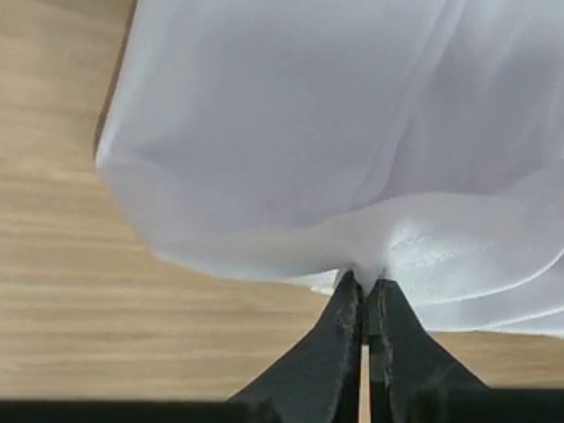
Estimate how far the point at (x=475, y=27) lies from the point at (x=254, y=180) in the physical scene. Answer in a sentence.
The vector from the point at (x=254, y=180) to the point at (x=475, y=27) has a length of 101 millimeters.
Not the pixel distance, the real one: how far is the point at (x=153, y=293) from the point at (x=466, y=112)? Answer in a sentence.
The real-world distance between the point at (x=153, y=293) and the point at (x=466, y=112) is approximately 146 millimeters.
Which has the lower depth value, the point at (x=232, y=82) or the point at (x=153, y=293)? Answer in a sentence.
Out of the point at (x=232, y=82) and the point at (x=153, y=293), closest to the camera is the point at (x=232, y=82).
Is it the case that the point at (x=34, y=183) lies farther from the camera than the point at (x=387, y=357)? Reply YES or NO.
YES
How far does the point at (x=387, y=357) sit from the point at (x=34, y=183)? Answer in a sentence.
The distance from the point at (x=34, y=183) to the point at (x=387, y=357) is 165 millimeters.
